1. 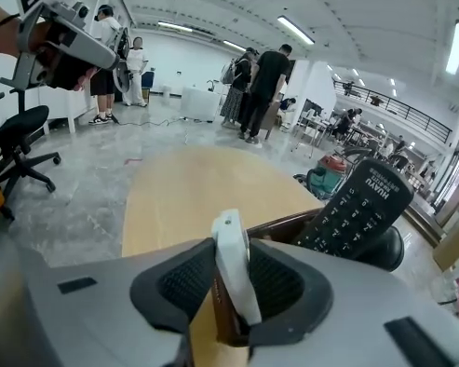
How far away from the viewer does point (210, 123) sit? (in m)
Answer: 2.63
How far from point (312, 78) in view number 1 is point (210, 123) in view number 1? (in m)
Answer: 3.85
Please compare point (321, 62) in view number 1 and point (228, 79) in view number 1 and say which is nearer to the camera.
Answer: point (228, 79) in view number 1
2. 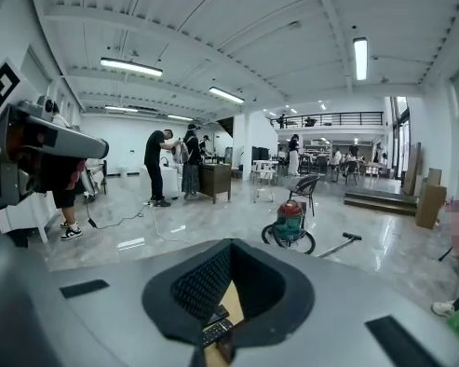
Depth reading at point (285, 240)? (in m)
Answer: 1.50
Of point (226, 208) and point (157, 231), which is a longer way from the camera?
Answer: point (226, 208)
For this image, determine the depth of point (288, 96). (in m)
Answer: 3.58
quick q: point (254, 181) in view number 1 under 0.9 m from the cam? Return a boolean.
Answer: true
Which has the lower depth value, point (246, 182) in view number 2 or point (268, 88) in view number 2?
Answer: point (268, 88) in view number 2
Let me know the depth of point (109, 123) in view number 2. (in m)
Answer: 4.19
